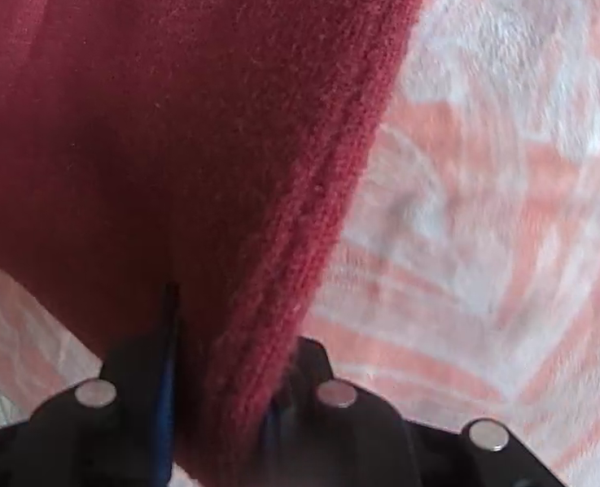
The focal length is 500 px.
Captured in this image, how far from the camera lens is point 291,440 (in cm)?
7.8

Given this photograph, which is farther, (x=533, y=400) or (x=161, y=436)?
(x=533, y=400)

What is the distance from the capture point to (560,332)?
16.4 centimetres

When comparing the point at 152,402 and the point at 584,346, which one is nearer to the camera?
the point at 152,402

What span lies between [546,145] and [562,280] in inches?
1.92

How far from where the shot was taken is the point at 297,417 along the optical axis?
3.18 inches

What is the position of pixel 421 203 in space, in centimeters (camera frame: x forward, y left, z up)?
(18.6, -4.6, 1.4)

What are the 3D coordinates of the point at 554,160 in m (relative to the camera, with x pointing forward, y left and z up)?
(0.166, -0.095, 0.027)

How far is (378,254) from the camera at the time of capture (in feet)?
0.631

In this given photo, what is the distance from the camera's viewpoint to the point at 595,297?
0.526 ft

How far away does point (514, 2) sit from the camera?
0.553ft

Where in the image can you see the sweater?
[146,36]

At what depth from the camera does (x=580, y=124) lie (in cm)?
16.2

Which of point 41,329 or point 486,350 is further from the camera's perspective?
point 41,329

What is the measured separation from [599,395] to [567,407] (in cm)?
1.3

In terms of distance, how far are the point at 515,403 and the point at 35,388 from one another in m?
0.268

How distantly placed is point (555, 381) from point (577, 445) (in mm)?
29

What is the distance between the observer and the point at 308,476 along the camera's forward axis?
0.243 ft
